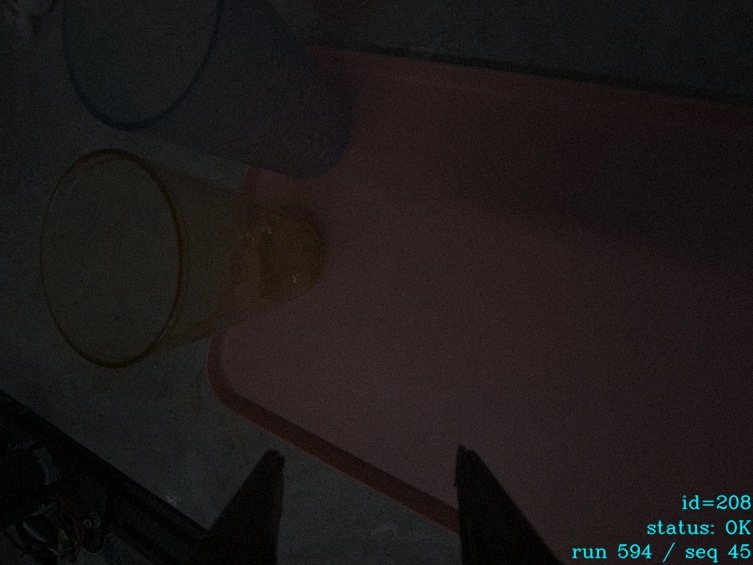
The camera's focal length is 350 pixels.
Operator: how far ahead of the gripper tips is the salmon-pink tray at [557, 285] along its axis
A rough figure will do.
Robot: 125 mm
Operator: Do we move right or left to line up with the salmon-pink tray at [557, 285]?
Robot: right
